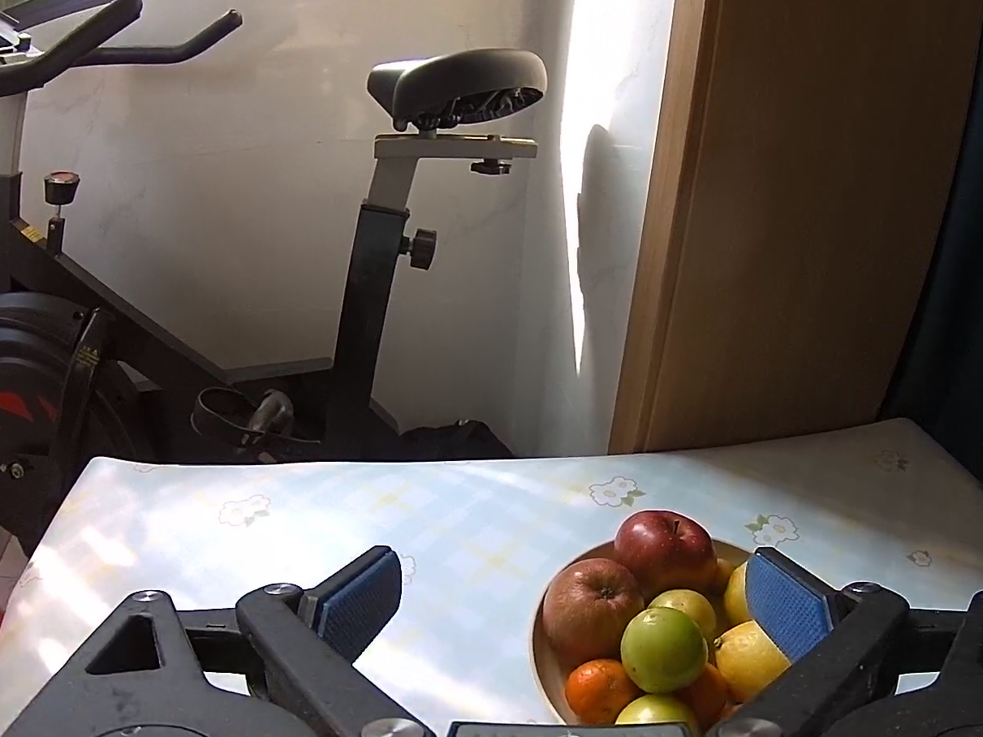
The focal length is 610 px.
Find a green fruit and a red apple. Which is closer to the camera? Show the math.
Green fruit: at (665, 651), depth ≈ 30.3 cm
Red apple: at (592, 596), depth ≈ 34.3 cm
Compare the depths: 30.3 < 34.3
Closer to the camera: green fruit
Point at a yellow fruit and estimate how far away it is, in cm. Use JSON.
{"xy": [751, 662], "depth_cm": 32.2}
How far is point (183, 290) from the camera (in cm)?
91.9
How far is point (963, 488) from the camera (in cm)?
56.3
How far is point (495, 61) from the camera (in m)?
0.551
